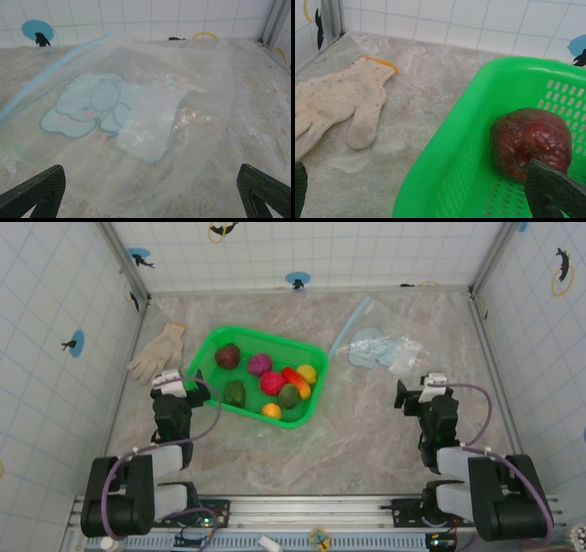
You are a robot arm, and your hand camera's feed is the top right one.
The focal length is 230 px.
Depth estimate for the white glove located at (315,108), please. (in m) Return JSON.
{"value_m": 0.285}
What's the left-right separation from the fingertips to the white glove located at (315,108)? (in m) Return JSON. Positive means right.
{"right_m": -0.125}
